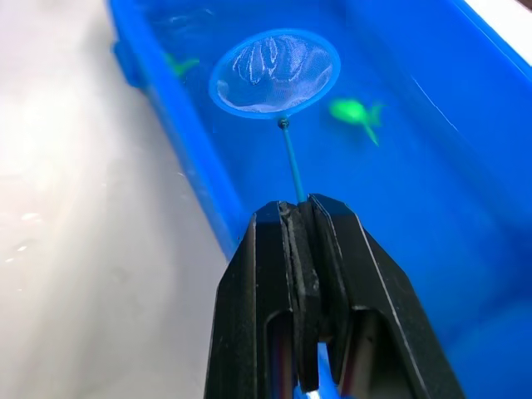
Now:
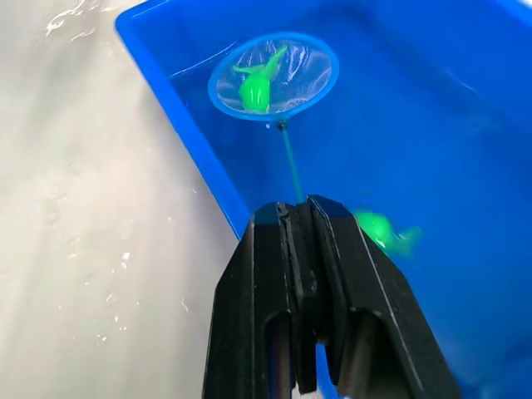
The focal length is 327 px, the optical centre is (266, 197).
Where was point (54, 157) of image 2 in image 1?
out of view
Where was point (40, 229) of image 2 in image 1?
out of view
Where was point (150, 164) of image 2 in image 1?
[65, 120]
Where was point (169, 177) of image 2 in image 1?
[88, 138]
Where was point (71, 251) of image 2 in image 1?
out of view
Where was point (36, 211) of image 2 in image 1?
out of view
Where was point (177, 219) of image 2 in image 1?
[94, 184]
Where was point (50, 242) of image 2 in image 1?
out of view
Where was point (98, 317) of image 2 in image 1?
out of view
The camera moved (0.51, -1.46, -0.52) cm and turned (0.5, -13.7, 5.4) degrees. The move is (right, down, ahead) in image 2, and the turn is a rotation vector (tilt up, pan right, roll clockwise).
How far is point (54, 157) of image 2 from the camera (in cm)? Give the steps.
In image 1: out of view, so can't triangulate
Depth ≈ 27.2 cm
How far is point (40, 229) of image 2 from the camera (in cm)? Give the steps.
In image 1: out of view, so can't triangulate
Depth ≈ 23.7 cm
